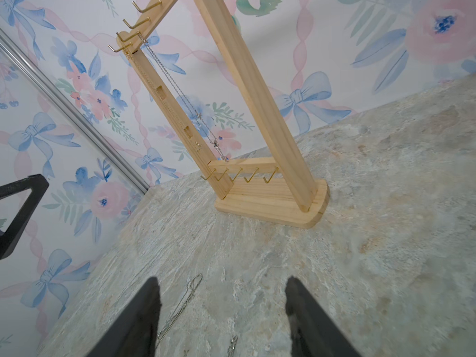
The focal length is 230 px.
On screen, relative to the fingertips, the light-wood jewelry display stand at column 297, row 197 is higher.
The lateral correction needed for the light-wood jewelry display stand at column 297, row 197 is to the right.
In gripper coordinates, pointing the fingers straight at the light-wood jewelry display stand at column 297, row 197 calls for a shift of 10.7cm right and 12.4cm down.
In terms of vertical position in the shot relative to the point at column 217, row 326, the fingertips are further up.
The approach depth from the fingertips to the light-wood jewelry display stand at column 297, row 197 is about 23.2cm.
